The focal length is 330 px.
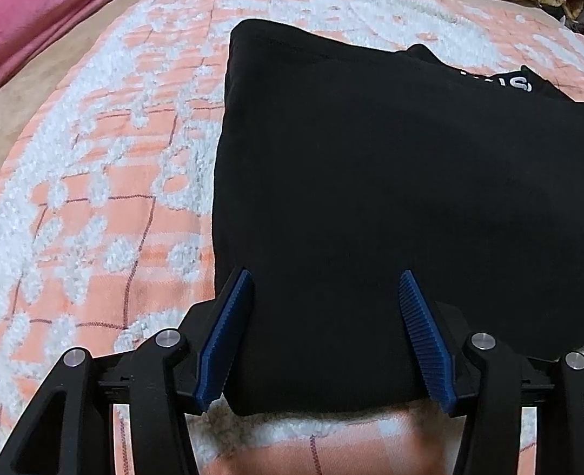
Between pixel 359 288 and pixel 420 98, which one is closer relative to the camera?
pixel 359 288

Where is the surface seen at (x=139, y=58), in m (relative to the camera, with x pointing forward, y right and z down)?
(0.269, -0.156, -0.169)

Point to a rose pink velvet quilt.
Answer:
(27, 30)

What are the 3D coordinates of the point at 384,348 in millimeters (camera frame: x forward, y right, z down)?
(112, 32, 41)

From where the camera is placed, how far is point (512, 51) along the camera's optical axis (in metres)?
0.316

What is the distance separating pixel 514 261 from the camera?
5.03 inches

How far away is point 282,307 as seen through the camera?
119 millimetres

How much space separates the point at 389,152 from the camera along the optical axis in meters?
0.152

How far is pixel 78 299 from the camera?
139mm

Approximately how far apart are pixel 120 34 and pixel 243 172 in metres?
0.327

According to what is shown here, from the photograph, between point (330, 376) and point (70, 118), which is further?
point (70, 118)

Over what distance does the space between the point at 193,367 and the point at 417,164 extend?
13.0cm

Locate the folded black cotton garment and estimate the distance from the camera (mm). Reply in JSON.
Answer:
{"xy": [422, 197], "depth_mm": 141}

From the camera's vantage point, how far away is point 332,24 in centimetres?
30.6

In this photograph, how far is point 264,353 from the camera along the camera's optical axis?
0.109 meters

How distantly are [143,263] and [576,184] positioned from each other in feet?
0.855

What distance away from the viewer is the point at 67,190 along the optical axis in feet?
0.572

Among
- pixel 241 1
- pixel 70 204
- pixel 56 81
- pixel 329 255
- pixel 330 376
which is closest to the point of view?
pixel 330 376

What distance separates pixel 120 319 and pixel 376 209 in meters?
0.125
